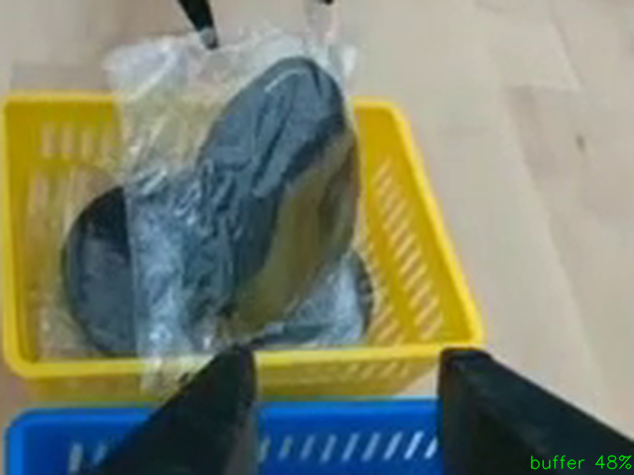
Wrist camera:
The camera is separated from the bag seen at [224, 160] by 11.9 inches.
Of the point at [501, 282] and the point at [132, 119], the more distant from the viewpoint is the point at [501, 282].
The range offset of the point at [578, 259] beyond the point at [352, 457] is 5.2 inches.
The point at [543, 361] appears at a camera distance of 16.3 inches.
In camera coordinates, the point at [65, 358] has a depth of 12.7 inches.
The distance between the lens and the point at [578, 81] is 21.0 inches.
